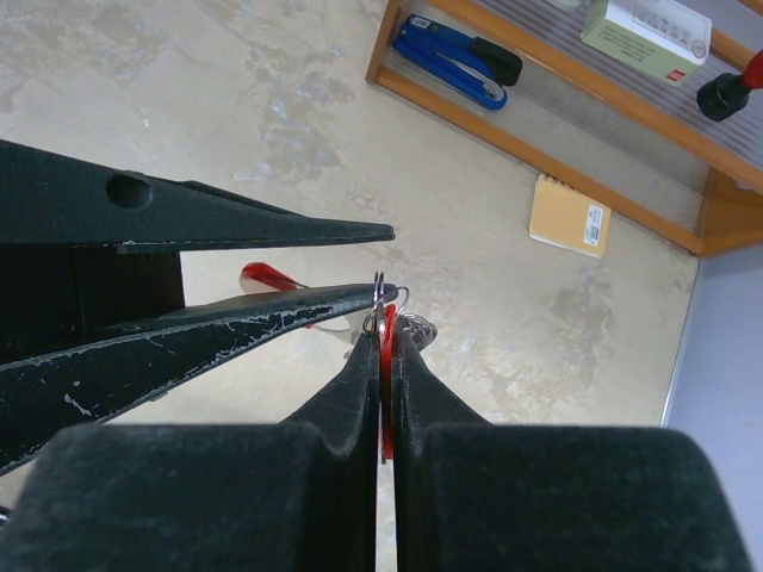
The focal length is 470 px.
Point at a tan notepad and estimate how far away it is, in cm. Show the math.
Location: (570, 221)
Opposite edges: (561, 247), (578, 192)
Size in pixels = √((578 - 561)² + (247 - 192)²) = 58 px
True size ≈ 7.5 cm
Depth = focal length × true size / size in pixels = 470 × 7.5 / 58 = 60.8 cm
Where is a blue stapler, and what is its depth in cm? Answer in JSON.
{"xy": [475, 66], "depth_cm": 54.1}
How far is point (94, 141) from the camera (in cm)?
47.4
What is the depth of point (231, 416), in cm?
46.1
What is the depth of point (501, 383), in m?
0.531
